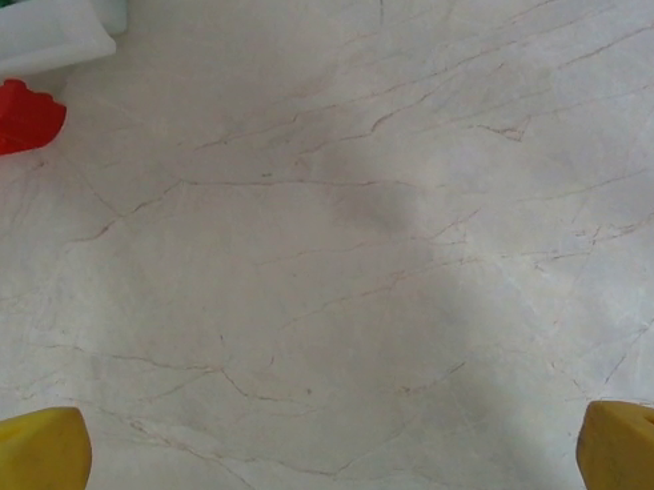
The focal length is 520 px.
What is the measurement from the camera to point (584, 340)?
0.184 metres

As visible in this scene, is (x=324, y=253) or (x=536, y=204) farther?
(x=324, y=253)

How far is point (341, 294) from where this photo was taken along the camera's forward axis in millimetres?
211

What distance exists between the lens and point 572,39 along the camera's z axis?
196 mm

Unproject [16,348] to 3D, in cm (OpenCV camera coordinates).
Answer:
(-15.3, 5.1, 25.6)

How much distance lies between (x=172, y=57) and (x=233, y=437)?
17.6cm

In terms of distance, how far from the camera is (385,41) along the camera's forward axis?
0.217 m

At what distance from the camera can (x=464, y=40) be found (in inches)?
8.18

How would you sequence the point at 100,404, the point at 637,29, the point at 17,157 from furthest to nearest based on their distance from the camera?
1. the point at 17,157
2. the point at 100,404
3. the point at 637,29

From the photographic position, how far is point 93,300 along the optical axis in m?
0.246

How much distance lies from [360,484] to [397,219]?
0.339ft

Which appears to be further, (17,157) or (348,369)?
(17,157)

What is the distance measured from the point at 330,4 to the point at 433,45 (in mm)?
50

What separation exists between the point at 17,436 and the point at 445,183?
0.165 meters

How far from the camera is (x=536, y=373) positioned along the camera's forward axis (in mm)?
188

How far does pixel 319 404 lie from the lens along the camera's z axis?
0.209m

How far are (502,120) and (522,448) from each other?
0.397 ft

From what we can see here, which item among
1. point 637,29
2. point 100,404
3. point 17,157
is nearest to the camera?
point 637,29

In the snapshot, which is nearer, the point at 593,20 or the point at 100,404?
the point at 593,20

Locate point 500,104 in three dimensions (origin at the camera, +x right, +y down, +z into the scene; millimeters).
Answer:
(67, -54, 201)

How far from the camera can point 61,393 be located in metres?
0.245

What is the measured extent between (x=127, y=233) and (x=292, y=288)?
0.087 metres

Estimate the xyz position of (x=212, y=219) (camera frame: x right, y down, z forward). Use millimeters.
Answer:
(-51, -12, 232)
